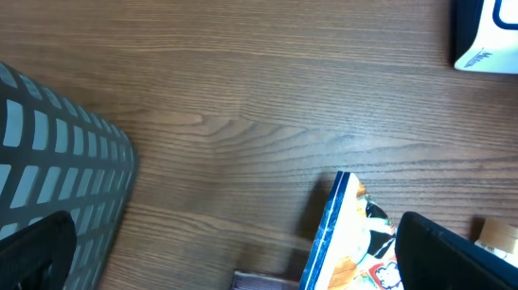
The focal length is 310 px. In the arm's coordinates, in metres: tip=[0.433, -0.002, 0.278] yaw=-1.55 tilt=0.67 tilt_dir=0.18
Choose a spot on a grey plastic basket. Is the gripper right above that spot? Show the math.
Grey plastic basket: pixel (30, 158)
Going straight down, the gripper lands at: (258, 196)
Offset right in the picture: about -0.129 m
Offset up in the picture: about 0.028 m
Picture right, in the arm's axes = (cos(yaw), sin(yaw)) = (cos(-1.55), sin(-1.55)) = (0.021, -1.000)
Picture up, in the arm's axes = (-sin(yaw), cos(yaw)) = (1.000, 0.021)
Move = offset right * picture right + offset up * picture up = -0.129 * (0.021, -1.000) + 0.028 * (1.000, 0.021) = (0.025, 0.130) m
Target = tip + move = (0.433, -0.002) + (0.025, 0.130) = (0.458, 0.128) m
Length of the move = sqrt(0.025^2 + 0.130^2) = 0.132 m
Lined up (within 0.02 m)? 0.132 >= 0.02, so no
